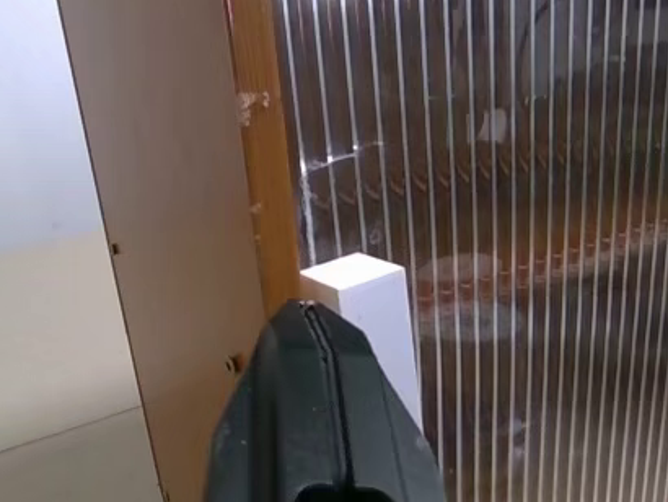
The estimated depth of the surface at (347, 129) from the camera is 0.125 m.
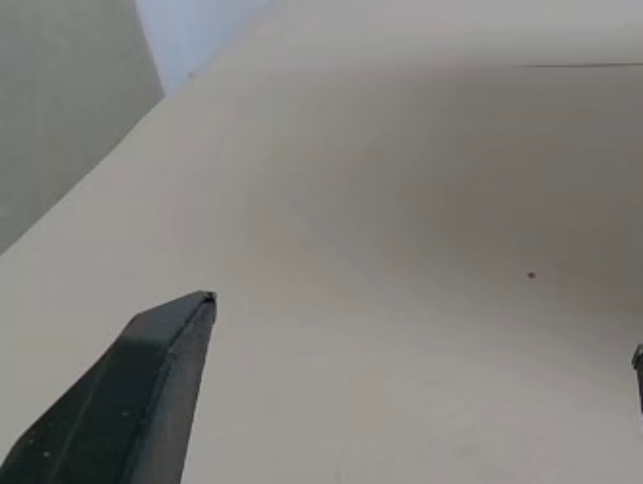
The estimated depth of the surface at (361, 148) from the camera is 0.337 m.
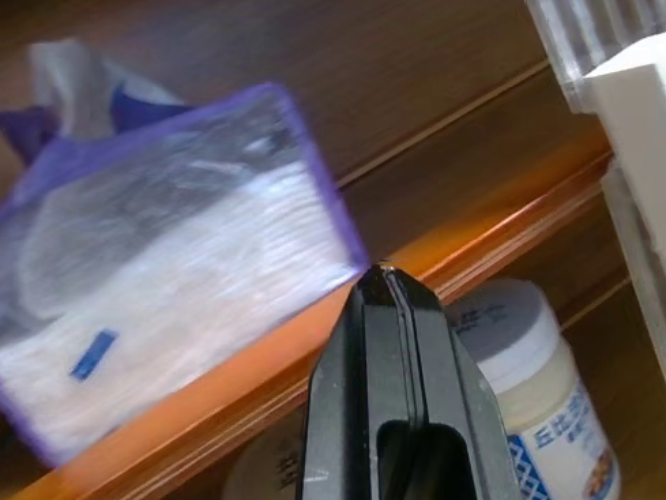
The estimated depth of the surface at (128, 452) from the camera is 0.120 m.
